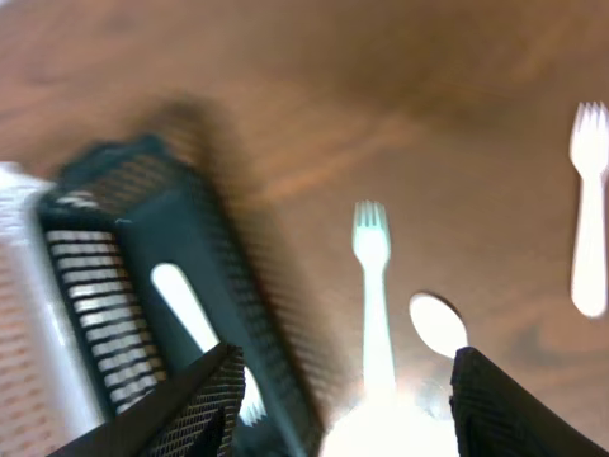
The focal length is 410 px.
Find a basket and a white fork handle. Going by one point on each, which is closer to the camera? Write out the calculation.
Basket: at (20, 406), depth: about 35.7 cm
White fork handle: at (590, 271), depth: about 32.1 cm
Depths: 32.1 < 35.7
Answer: white fork handle
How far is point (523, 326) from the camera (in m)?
0.33
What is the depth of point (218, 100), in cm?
38.7
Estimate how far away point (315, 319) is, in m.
0.36
